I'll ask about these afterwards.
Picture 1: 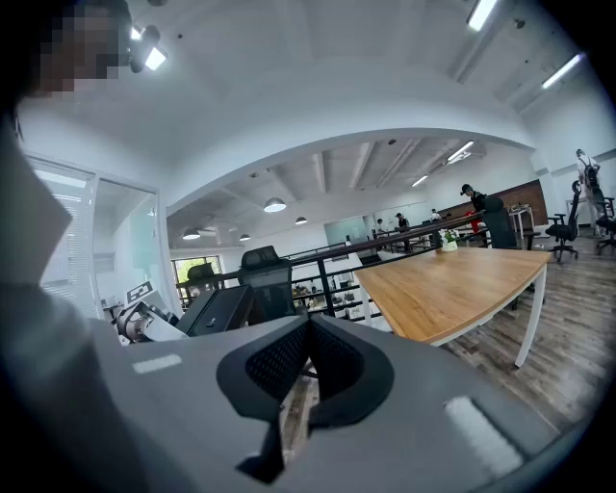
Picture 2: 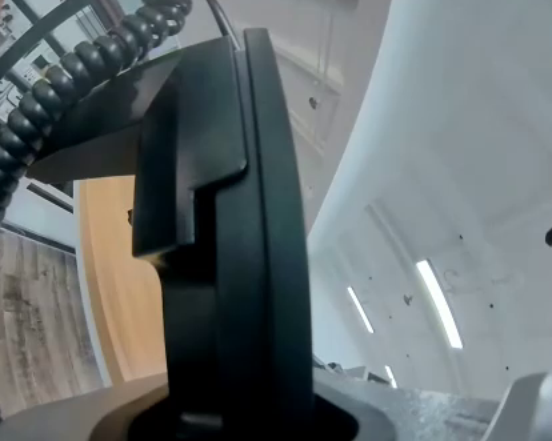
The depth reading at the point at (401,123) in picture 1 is 121 cm.
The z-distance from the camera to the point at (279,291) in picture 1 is 120 cm.
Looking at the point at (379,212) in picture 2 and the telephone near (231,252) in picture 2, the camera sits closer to the telephone near (231,252) in picture 2.
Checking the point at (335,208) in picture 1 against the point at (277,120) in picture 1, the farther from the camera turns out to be the point at (335,208) in picture 1.
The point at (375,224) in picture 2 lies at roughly 386 cm from the camera.
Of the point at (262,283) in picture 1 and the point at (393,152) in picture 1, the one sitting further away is the point at (393,152) in picture 1.
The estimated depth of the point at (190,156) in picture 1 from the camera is 160 cm.
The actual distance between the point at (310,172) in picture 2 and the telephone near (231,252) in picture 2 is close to 516 cm.
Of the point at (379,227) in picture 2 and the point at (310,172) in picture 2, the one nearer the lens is the point at (379,227) in picture 2.
